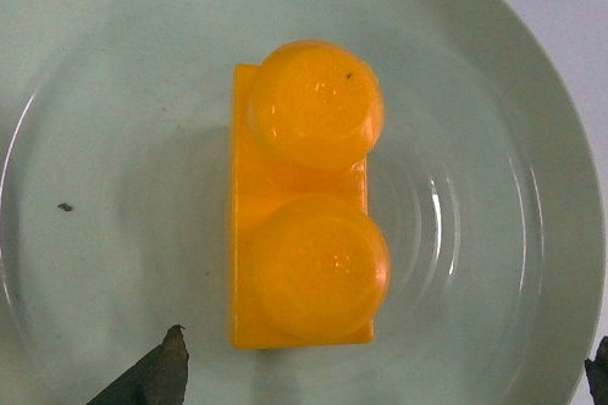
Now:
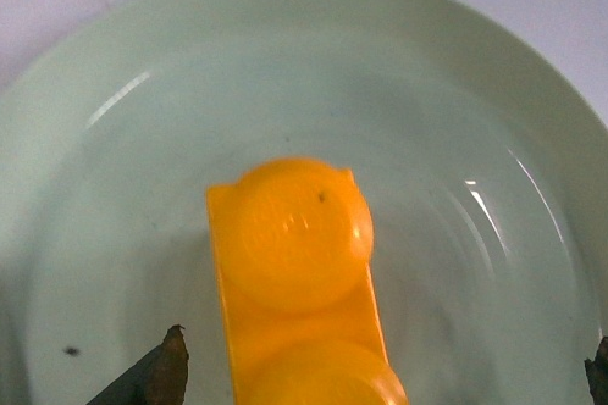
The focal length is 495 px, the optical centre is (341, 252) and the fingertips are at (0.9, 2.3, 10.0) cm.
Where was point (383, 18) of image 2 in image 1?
out of view
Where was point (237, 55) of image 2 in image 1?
out of view
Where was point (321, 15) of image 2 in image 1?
out of view
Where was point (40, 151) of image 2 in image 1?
[67, 13]
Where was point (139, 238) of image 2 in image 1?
[147, 118]
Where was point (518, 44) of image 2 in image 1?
[514, 23]
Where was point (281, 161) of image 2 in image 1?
[316, 42]
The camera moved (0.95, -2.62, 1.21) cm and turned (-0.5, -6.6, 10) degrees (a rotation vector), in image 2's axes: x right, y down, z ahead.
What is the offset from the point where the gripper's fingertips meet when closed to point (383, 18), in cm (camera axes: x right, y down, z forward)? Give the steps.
In image 1: out of view, so can't triangulate
Estimated depth ≈ 13.8 cm
Right of the camera = (x - centre x) * depth / focal length = (383 - 341) * 13.8 / 495 = 1.2 cm
Down from the camera = (y - centre y) * depth / focal length = (18 - 252) * 13.8 / 495 = -6.5 cm
From the fingertips = (right, down, depth) - fingertips = (1.2, -6.5, 13.8) - (0.9, 2.3, 10.0) = (0.3, -8.8, 3.8) cm
If I closed now, would that point be between the fingertips? no
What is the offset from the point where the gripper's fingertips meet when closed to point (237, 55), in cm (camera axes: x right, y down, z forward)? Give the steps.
In image 1: out of view, so can't triangulate
Estimated depth ≈ 13.7 cm
Right of the camera = (x - centre x) * depth / focal length = (237 - 341) * 13.7 / 495 = -2.9 cm
Down from the camera = (y - centre y) * depth / focal length = (55 - 252) * 13.7 / 495 = -5.5 cm
From the fingertips = (right, down, depth) - fingertips = (-2.9, -5.5, 13.7) - (0.9, 2.3, 10.0) = (-3.8, -7.8, 3.7) cm
If I closed now, would that point be between the fingertips? no
